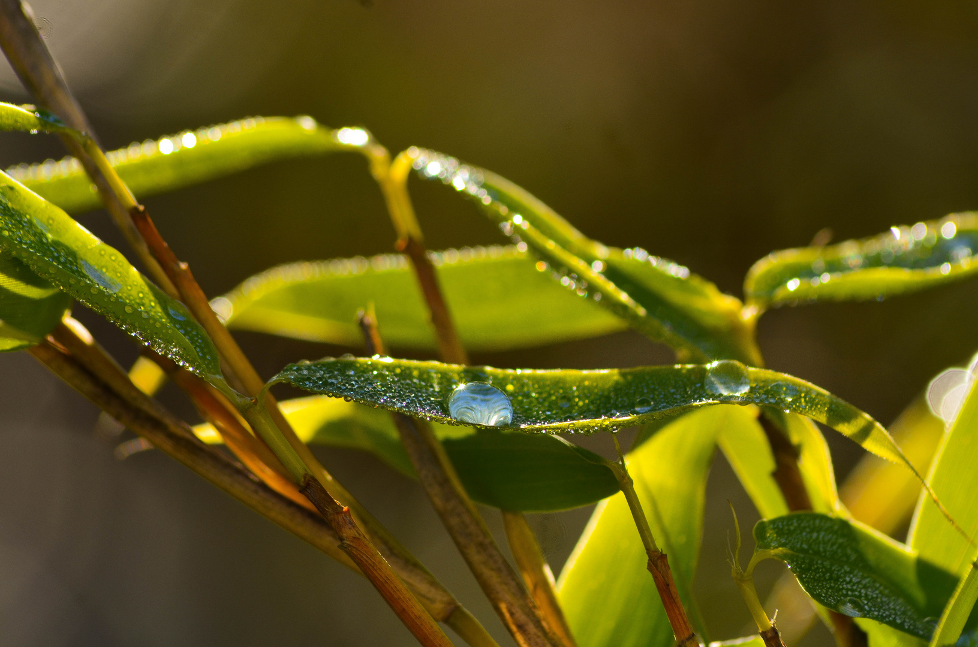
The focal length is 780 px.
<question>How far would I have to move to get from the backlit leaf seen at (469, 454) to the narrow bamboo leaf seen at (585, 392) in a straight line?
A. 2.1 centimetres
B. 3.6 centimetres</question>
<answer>A.</answer>
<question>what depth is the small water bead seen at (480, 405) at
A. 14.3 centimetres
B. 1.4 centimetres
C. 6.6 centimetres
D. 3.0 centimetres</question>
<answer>C.</answer>
